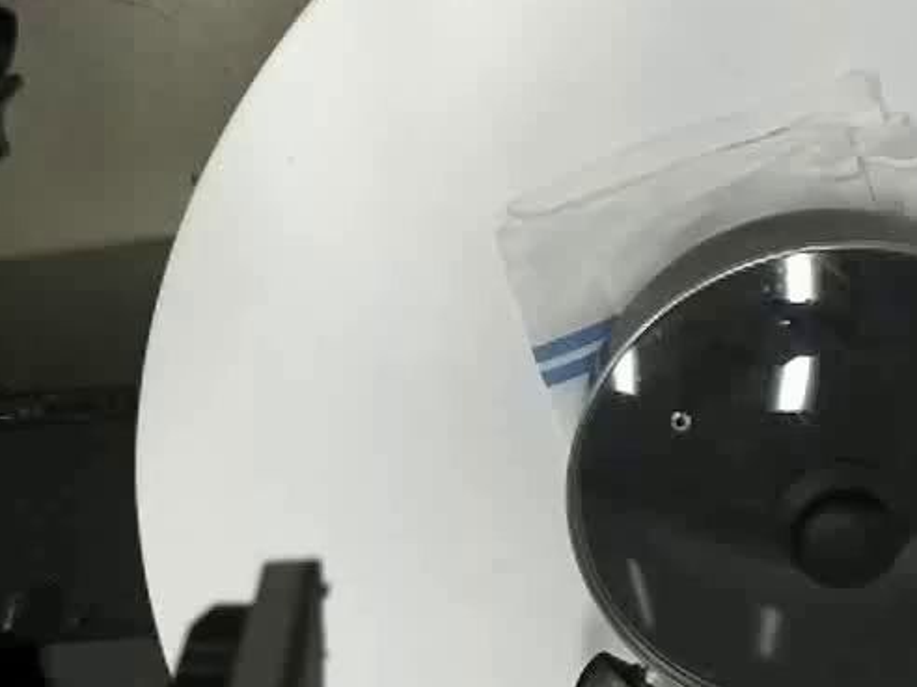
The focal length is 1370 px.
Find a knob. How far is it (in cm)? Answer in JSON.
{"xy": [845, 533], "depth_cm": 59.4}
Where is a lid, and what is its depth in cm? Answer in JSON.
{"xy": [880, 380], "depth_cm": 61.8}
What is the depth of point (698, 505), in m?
0.67
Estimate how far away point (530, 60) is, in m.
0.70
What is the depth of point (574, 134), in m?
0.71
